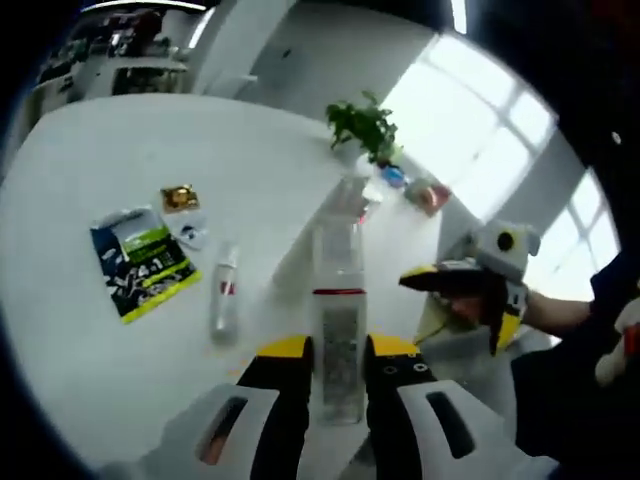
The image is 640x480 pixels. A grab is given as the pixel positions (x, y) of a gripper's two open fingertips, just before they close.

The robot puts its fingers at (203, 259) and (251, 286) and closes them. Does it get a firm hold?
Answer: Yes

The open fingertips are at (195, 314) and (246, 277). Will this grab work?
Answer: Yes

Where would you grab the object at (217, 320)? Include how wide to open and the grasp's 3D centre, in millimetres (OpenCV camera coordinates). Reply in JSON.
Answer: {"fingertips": [[204, 277], [242, 283]], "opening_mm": 49, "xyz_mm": [-125, 51, 239]}

